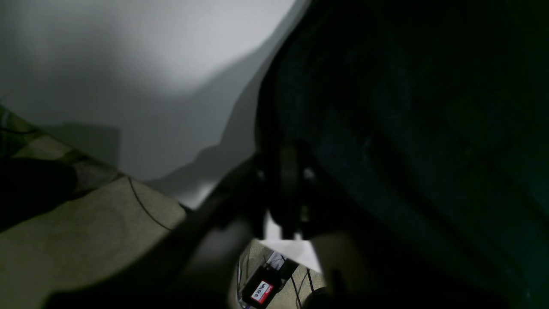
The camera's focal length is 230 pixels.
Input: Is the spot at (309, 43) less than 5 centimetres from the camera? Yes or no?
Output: no
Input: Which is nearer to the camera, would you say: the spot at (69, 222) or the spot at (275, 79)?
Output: the spot at (275, 79)
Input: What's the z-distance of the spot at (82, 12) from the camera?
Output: approx. 10.7 centimetres
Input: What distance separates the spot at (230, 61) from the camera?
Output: approx. 11.9 centimetres
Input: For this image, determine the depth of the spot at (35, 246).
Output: approx. 74.5 centimetres
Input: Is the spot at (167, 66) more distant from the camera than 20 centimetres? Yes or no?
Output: no
